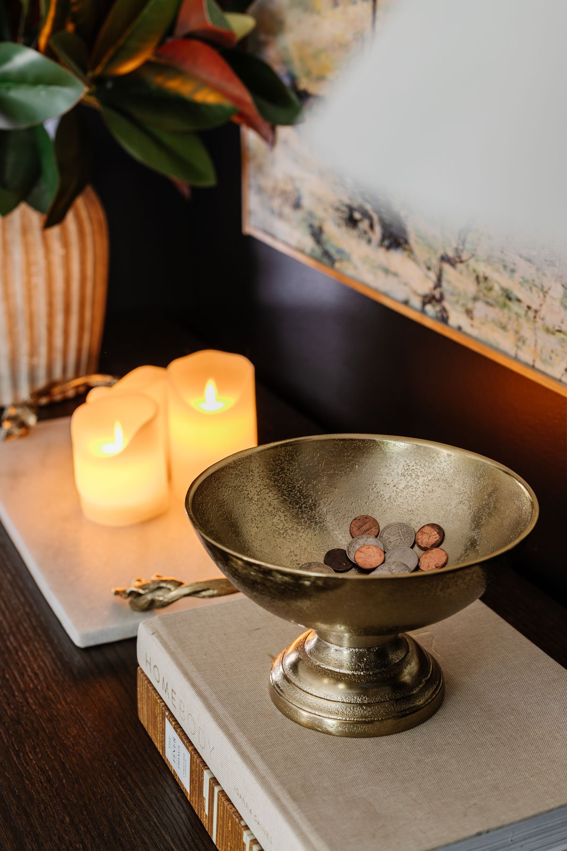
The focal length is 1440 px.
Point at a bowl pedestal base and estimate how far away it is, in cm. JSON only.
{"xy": [356, 684], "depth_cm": 89.0}
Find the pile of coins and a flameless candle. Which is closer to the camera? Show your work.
Pile of coins: at (385, 550), depth ≈ 94.0 cm
Flameless candle: at (208, 412), depth ≈ 125.7 cm
Depths: 94.0 < 125.7
Answer: pile of coins
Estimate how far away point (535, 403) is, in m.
1.155
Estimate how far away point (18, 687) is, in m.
1.050
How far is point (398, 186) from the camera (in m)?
1.272
